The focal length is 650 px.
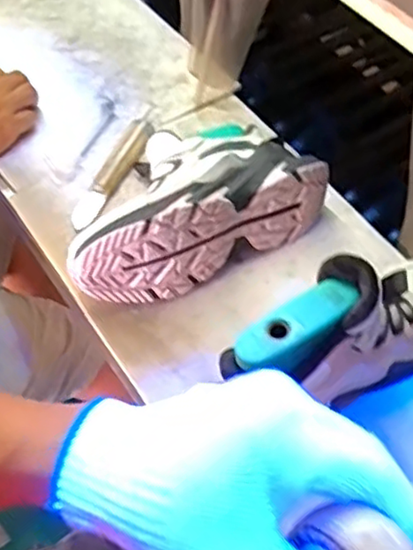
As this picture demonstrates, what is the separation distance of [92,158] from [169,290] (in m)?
0.219

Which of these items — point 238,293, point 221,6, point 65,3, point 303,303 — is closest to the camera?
point 303,303

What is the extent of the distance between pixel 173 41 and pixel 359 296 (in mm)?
580

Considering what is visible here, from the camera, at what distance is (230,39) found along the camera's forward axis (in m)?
0.736

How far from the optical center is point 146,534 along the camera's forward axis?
26.0 cm

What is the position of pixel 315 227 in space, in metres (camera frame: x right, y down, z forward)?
(0.114, -0.049, 0.680)

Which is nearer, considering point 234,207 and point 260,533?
point 260,533

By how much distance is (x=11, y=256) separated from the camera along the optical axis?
1180mm

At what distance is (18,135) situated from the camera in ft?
2.497

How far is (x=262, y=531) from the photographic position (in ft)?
0.852

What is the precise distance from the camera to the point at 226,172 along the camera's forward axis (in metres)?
0.615

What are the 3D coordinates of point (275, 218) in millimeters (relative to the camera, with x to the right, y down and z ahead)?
(67, -54, 633)

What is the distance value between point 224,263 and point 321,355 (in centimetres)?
20.1

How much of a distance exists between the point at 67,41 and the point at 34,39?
0.050 m

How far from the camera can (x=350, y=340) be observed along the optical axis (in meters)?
0.450

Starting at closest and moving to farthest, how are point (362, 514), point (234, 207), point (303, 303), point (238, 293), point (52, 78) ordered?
point (362, 514) → point (303, 303) → point (234, 207) → point (238, 293) → point (52, 78)

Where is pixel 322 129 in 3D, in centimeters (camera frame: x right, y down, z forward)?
(15.2, -18.9, 86.2)

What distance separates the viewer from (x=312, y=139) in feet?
2.767

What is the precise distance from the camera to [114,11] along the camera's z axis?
3.004 feet

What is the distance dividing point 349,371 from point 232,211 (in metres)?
0.203

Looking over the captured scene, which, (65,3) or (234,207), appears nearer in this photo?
(234,207)

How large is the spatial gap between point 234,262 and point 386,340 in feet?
0.690

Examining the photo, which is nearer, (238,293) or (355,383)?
(355,383)
